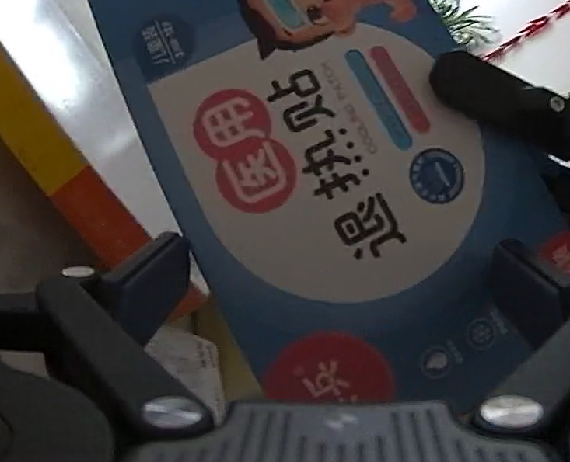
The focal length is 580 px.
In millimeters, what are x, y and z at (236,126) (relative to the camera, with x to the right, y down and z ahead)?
(-15, -31, 172)

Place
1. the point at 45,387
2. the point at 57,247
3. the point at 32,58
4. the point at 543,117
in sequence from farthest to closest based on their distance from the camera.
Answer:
the point at 57,247
the point at 32,58
the point at 543,117
the point at 45,387

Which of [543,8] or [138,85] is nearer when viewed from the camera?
[138,85]

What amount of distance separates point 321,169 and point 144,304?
7.3 centimetres

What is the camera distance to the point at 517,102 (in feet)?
0.526

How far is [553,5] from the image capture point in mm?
3152

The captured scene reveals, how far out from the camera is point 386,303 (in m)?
0.162

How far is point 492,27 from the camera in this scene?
3383 millimetres

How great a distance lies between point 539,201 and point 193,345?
159mm

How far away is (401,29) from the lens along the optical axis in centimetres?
18.1

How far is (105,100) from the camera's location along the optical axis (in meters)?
0.269

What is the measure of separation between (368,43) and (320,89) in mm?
24

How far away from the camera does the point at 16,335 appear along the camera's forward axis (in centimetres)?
9.3

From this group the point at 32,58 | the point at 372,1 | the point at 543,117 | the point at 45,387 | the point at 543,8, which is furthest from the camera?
the point at 543,8

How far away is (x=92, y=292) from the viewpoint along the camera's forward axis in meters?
0.105

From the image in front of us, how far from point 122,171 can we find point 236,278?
0.353 feet

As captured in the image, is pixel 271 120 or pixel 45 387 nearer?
pixel 45 387

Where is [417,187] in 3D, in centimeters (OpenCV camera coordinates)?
(3.9, -1.2, 16.7)

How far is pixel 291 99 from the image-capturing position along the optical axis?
175 millimetres

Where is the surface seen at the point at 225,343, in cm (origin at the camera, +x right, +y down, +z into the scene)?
(-2.9, 5.6, 28.2)

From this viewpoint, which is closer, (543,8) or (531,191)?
(531,191)

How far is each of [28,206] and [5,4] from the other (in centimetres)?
8.8

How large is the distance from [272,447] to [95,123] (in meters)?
0.209
